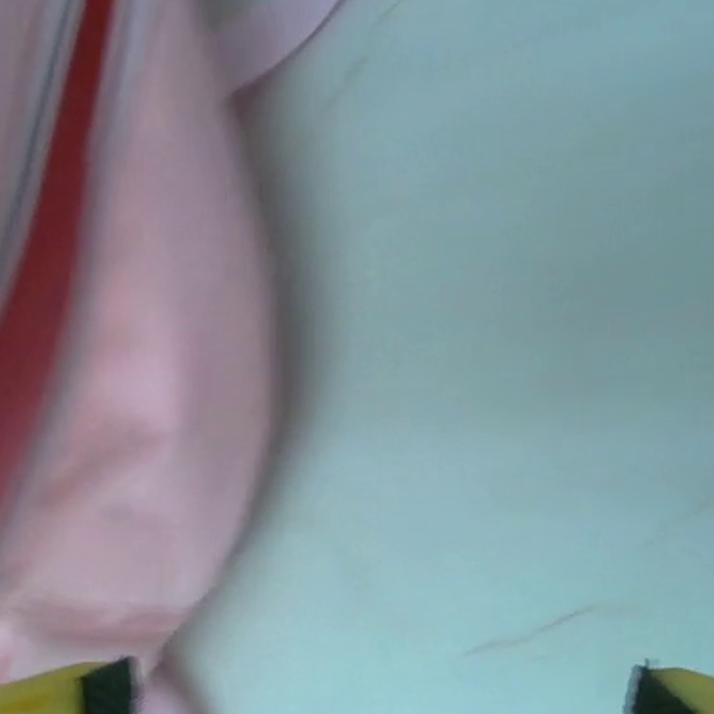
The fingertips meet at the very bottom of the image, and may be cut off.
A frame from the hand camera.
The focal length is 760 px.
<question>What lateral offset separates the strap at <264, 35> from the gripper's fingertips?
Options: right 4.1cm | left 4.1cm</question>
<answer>left 4.1cm</answer>
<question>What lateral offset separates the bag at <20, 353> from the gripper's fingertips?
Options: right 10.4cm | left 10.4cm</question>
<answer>left 10.4cm</answer>
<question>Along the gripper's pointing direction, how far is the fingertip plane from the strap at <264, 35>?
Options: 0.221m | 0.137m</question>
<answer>0.221m</answer>
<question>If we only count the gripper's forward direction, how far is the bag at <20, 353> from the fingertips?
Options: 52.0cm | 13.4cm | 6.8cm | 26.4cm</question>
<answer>13.4cm</answer>
